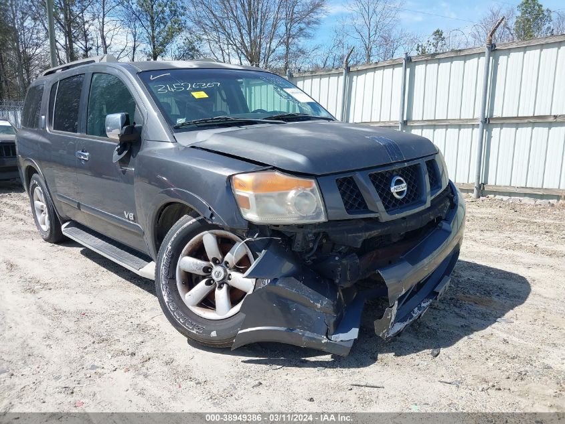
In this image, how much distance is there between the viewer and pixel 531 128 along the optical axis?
823 centimetres

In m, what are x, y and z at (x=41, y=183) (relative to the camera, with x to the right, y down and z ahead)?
(-2.81, -0.33, 5.40)

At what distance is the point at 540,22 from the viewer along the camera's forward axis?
22664 millimetres

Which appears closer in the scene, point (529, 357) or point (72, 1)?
point (529, 357)

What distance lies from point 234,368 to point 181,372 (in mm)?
315

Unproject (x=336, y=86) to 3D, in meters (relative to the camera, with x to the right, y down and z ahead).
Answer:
(1.33, -3.12, 11.49)

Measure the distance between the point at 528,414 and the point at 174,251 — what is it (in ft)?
7.18

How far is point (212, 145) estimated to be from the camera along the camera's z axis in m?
3.00

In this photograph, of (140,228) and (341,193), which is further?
(140,228)

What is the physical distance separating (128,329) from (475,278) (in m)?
3.02

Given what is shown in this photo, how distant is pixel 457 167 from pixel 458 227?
656cm

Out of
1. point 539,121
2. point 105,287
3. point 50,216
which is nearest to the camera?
point 105,287

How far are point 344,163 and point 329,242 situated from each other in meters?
0.46

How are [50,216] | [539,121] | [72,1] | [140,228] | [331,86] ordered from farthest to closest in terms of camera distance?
1. [72,1]
2. [331,86]
3. [539,121]
4. [50,216]
5. [140,228]

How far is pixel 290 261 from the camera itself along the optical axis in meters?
2.63

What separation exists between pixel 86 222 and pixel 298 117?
2322 millimetres

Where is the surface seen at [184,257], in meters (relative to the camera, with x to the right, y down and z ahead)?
(-0.64, 0.30, 3.02)

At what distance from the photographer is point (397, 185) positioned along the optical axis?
9.26ft

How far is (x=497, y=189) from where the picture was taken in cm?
878

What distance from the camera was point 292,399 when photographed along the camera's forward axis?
8.00 ft

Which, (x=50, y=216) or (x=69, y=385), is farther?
(x=50, y=216)

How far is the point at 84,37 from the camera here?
36.9m

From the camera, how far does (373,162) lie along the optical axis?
2.77m
